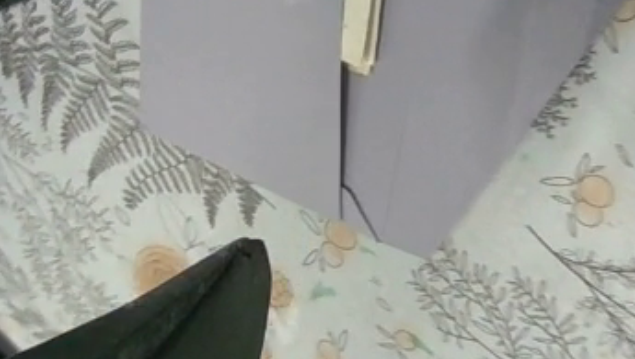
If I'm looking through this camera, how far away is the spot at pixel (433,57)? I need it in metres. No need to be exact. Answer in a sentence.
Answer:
In camera coordinates, the spot at pixel (433,57) has a depth of 0.23 metres.
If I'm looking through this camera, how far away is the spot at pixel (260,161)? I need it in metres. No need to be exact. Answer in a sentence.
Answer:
In camera coordinates, the spot at pixel (260,161) has a depth of 0.29 metres.
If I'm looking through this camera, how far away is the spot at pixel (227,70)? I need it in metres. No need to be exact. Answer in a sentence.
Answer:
In camera coordinates, the spot at pixel (227,70) has a depth of 0.28 metres.
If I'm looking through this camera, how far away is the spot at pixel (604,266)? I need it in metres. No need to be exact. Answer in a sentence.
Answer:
In camera coordinates, the spot at pixel (604,266) has a depth of 0.22 metres.
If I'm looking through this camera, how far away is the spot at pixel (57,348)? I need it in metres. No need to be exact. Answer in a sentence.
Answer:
In camera coordinates, the spot at pixel (57,348) has a depth of 0.10 metres.
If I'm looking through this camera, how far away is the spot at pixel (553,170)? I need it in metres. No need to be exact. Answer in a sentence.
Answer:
In camera coordinates, the spot at pixel (553,170) has a depth of 0.22 metres.
